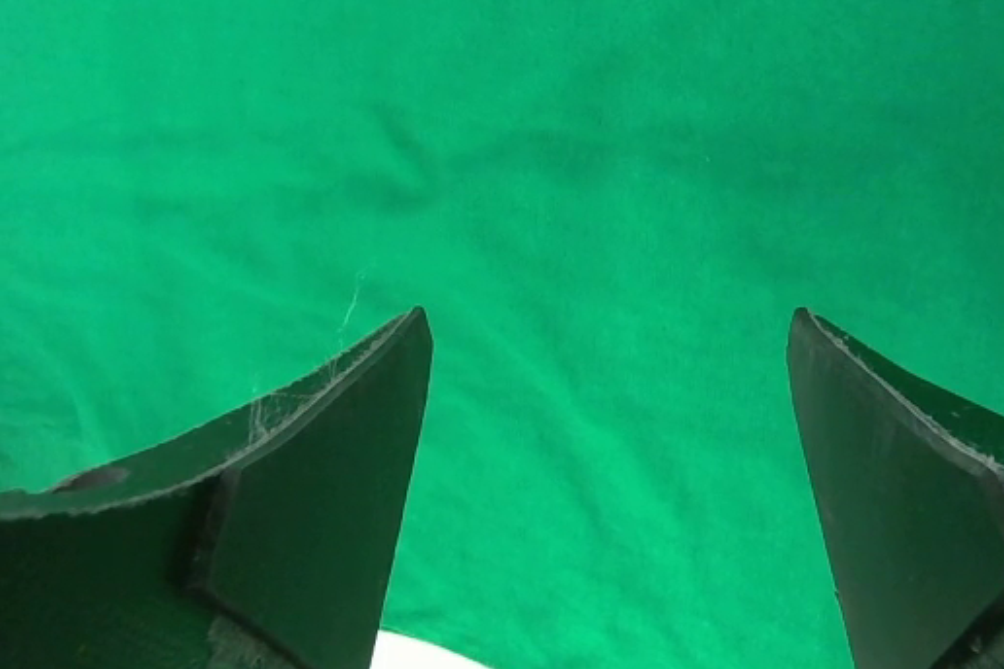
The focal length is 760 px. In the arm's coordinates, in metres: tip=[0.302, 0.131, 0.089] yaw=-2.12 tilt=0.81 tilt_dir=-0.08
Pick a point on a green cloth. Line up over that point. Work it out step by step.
Green cloth: at (613, 61)
Going straight down, the gripper lands at: (724, 261)
Offset right in the picture: about -0.034 m
Offset up in the picture: about 0.057 m
Picture right, in the arm's axes = (cos(yaw), sin(yaw)) = (cos(-2.12), sin(-2.12)) = (-0.522, -0.853)
Picture up, in the arm's axes = (-sin(yaw), cos(yaw)) = (0.853, -0.522)
Move = offset right * picture right + offset up * picture up = -0.034 * (-0.522, -0.853) + 0.057 * (0.853, -0.522) = (0.066, -0.001) m
Target = tip + move = (0.302, 0.131) + (0.066, -0.001) = (0.368, 0.130) m
Distance to move = sqrt(0.066^2 + (-0.001)^2) = 0.066 m
Lined up before moving (within 0.02 m)? 0.066 >= 0.02, so no
